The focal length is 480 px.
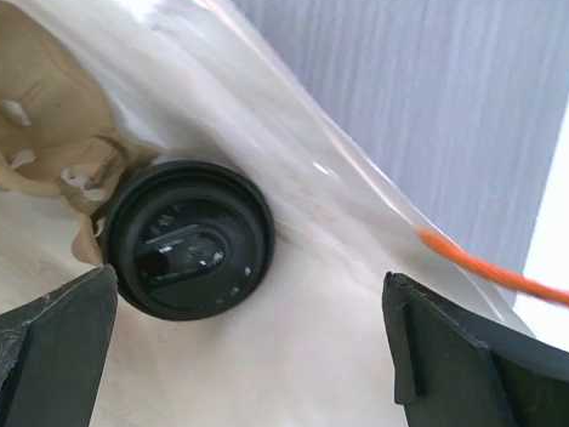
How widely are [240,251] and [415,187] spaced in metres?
0.236

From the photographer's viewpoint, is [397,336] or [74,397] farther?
[397,336]

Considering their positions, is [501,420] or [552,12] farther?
[552,12]

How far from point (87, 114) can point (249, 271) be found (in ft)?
0.477

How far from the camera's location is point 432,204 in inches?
17.42

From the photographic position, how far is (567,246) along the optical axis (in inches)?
20.33

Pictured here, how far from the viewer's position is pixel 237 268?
245 mm

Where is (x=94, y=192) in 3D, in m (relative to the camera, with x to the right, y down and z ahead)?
(-0.106, -0.012, 0.259)

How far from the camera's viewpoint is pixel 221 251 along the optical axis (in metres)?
0.241

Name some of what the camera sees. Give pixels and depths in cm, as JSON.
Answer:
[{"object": "takeout coffee", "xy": [186, 239], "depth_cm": 23.5}, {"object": "carrier", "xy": [0, 91], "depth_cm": 27.3}]

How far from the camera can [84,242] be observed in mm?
272

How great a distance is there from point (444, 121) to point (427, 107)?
2.4 centimetres

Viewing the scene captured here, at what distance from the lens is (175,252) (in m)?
0.236

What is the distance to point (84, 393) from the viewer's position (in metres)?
0.117

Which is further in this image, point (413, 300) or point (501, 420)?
point (413, 300)

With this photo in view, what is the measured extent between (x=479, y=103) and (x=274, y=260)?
0.280m

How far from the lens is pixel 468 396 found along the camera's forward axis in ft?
0.293

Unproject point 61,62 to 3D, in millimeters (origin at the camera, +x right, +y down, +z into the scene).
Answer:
(-133, -90, 276)
